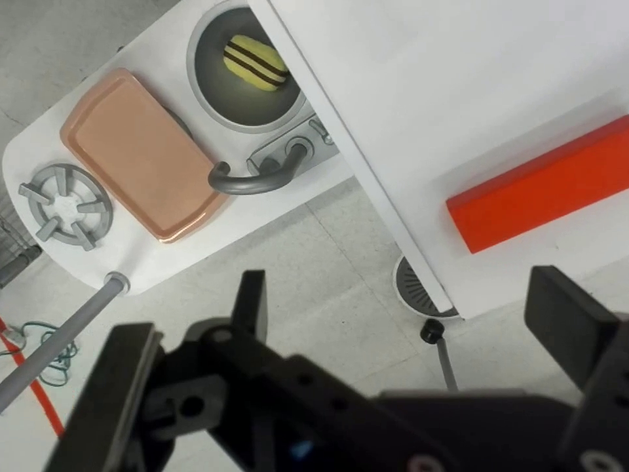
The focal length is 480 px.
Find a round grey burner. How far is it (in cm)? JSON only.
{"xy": [92, 207], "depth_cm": 71.7}
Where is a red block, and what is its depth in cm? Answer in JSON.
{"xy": [555, 186], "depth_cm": 22.9}
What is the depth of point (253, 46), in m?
0.612
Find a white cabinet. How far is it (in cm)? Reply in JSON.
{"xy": [516, 78], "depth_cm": 22.4}
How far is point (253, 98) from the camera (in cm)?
63.5
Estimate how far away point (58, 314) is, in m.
1.415
